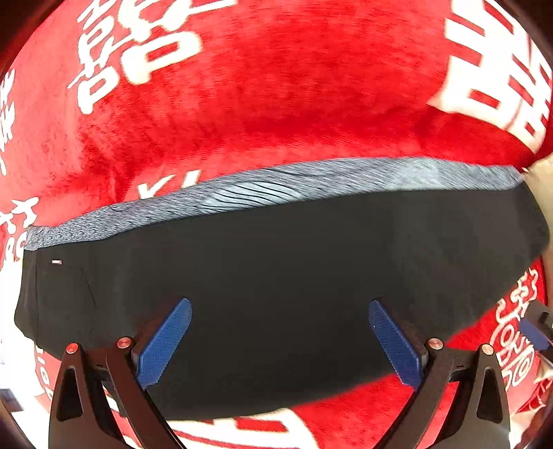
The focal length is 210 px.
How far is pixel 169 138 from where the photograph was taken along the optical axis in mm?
202

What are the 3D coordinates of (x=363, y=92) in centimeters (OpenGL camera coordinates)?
(8.1, 13.5, -15.7)

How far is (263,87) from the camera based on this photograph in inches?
6.10

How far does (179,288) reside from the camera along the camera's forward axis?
0.163 meters

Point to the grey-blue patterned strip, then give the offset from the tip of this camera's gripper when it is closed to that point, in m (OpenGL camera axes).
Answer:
(294, 188), offset (0.014, 0.073, -0.045)

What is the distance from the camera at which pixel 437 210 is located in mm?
165

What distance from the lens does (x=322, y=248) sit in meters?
0.163

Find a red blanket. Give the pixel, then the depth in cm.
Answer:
(277,104), 17.4 cm

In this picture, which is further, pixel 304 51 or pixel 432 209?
pixel 432 209

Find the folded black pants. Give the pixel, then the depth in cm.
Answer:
(277, 276), 16.0 cm

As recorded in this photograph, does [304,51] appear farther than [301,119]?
No

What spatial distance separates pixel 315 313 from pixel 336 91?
0.634ft

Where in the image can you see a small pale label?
(56, 261)

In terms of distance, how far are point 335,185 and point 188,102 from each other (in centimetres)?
15.7

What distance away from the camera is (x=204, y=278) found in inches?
6.46

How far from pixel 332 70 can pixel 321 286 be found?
181mm

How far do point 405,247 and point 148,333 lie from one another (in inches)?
7.39

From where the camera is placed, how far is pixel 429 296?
0.145 meters

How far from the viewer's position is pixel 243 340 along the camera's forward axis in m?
0.148

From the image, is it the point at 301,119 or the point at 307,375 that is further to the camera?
the point at 301,119

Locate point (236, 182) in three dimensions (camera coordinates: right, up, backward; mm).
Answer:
(-34, 44, -174)
